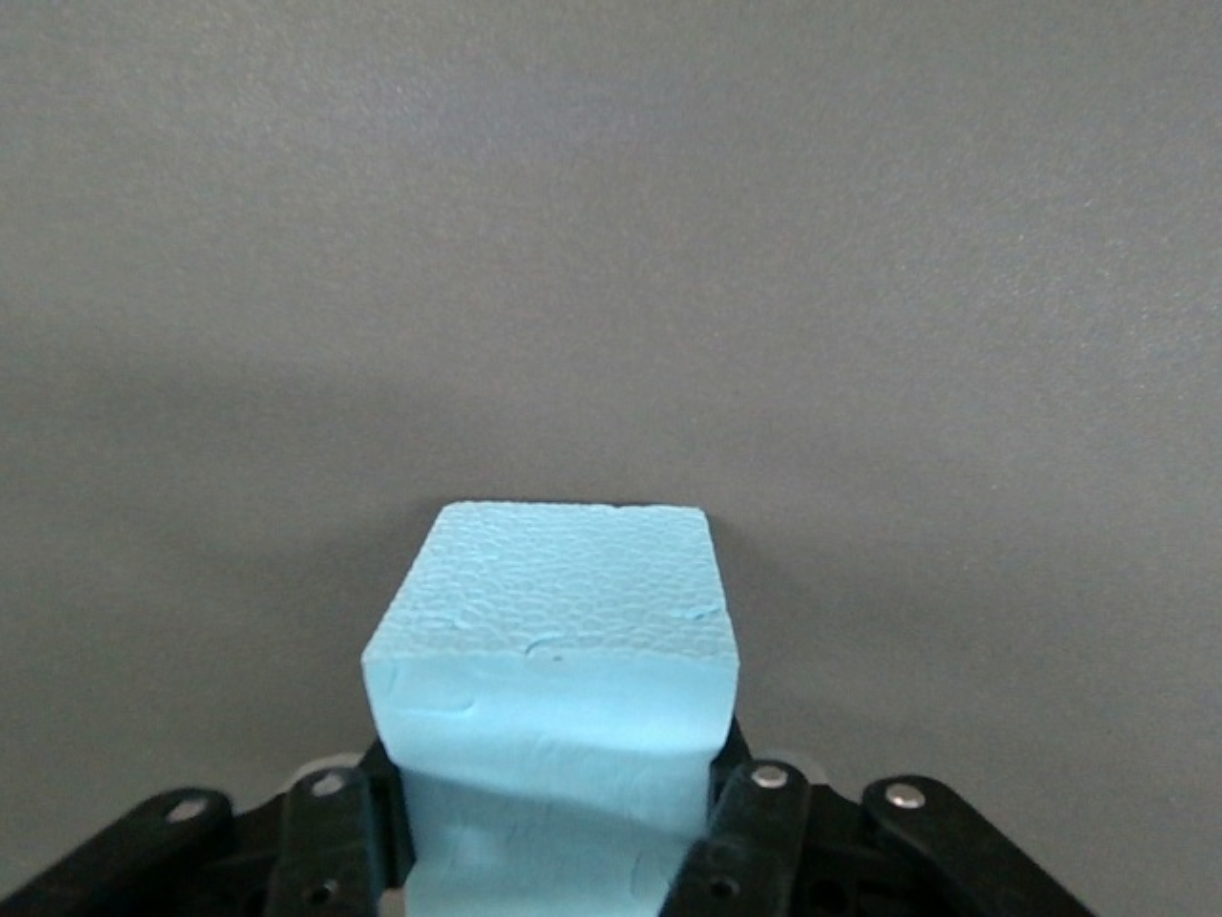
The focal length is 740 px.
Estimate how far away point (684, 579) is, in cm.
14.5
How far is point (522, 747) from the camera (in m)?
0.122
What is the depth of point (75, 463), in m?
0.179
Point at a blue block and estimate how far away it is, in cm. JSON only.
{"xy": [548, 658], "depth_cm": 11.8}
